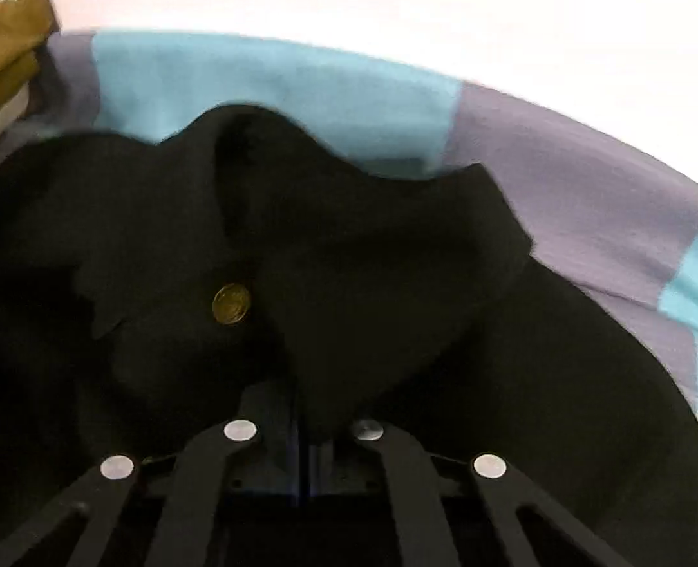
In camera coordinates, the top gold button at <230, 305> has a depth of 5 inches.
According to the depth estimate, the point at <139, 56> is 8 inches from the camera.
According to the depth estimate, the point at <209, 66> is 8 inches from the camera.
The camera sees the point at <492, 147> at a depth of 7 inches.
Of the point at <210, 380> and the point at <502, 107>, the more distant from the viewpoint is the point at <502, 107>.
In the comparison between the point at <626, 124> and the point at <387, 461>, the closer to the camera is the point at <387, 461>.
